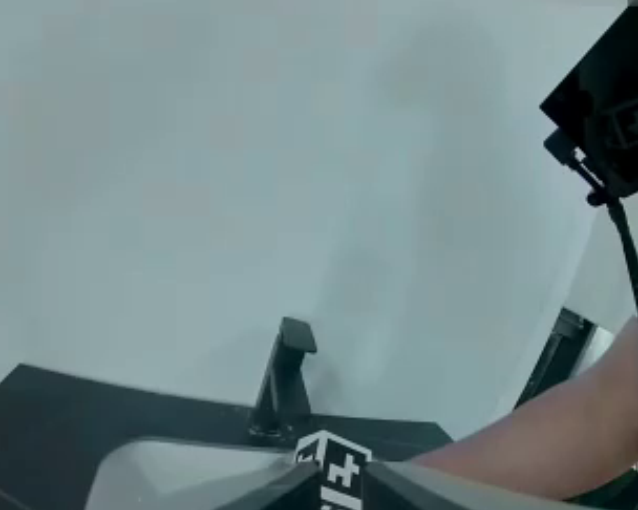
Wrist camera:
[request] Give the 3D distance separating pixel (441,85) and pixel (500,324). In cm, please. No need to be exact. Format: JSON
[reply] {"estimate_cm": 50}
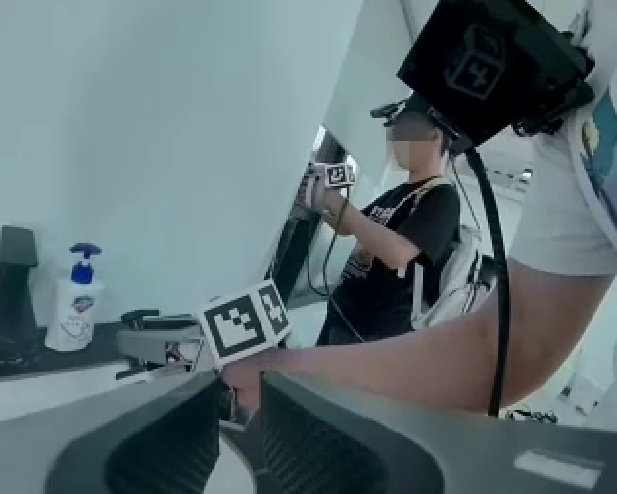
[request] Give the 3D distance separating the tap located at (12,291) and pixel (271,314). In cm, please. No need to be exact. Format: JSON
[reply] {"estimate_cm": 30}
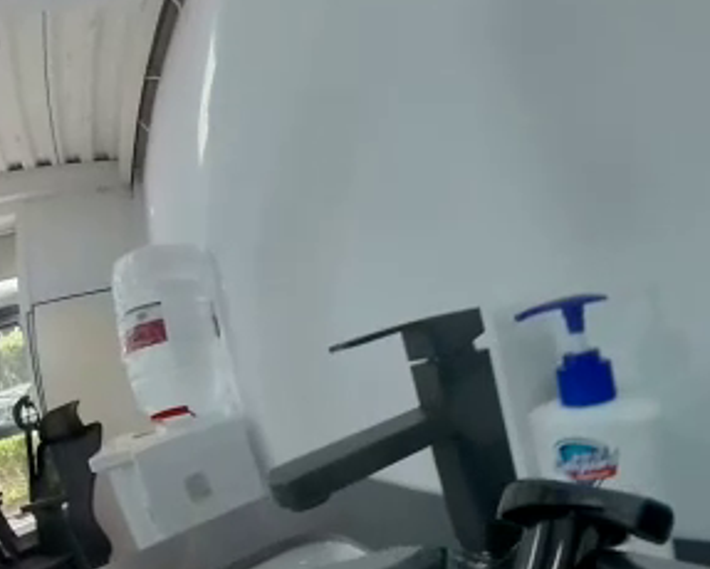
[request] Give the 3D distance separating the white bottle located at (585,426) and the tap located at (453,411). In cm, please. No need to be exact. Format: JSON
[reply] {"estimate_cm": 9}
